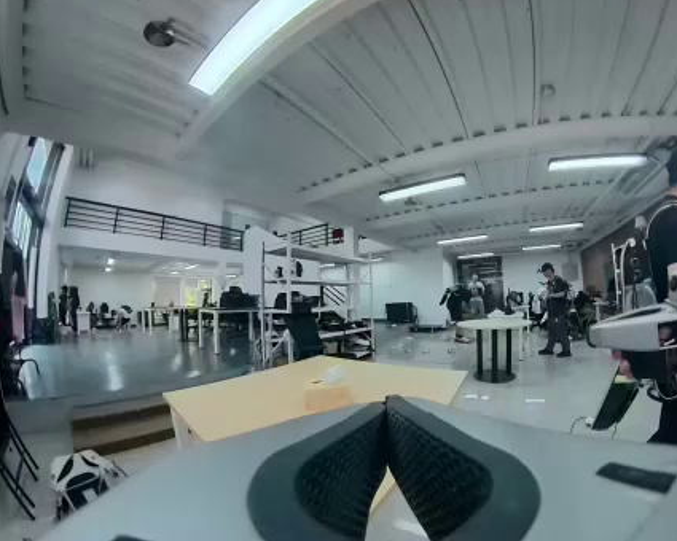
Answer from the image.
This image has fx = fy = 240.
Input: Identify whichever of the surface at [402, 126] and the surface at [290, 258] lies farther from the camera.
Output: surface at [290, 258]
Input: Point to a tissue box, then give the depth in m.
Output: [328, 393], 0.77 metres
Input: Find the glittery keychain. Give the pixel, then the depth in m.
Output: Not in frame.
